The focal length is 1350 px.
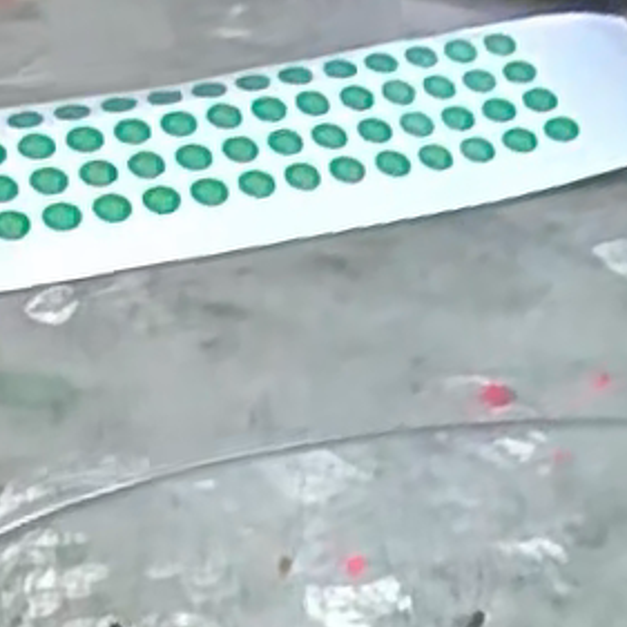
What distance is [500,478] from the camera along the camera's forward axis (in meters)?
0.298

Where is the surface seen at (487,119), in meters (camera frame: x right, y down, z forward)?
(0.049, -0.055, 0.385)

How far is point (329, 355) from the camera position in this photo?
317 millimetres

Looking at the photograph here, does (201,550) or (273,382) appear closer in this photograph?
(201,550)

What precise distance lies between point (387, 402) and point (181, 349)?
0.049m

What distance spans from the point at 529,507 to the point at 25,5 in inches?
8.54

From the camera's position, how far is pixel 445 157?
37.4cm

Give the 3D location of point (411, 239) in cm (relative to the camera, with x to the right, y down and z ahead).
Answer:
(2.5, -1.9, 35.2)

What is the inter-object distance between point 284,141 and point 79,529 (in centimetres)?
13.3

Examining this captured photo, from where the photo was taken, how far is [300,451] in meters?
0.295

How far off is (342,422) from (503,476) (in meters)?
0.037

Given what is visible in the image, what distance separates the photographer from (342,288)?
335 millimetres

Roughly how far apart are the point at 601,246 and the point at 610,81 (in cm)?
6.8

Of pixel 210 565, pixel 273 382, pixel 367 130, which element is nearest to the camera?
pixel 210 565

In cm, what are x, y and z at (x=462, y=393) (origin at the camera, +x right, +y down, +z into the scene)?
(3.5, 1.9, 31.6)

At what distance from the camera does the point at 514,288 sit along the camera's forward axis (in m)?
0.343

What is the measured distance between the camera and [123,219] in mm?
339

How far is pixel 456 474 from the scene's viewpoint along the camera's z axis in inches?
11.76

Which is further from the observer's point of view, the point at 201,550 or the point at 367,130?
the point at 367,130

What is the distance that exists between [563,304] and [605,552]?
76 mm

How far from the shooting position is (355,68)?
1.274 ft

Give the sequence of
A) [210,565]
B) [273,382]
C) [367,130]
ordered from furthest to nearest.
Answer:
[367,130], [273,382], [210,565]
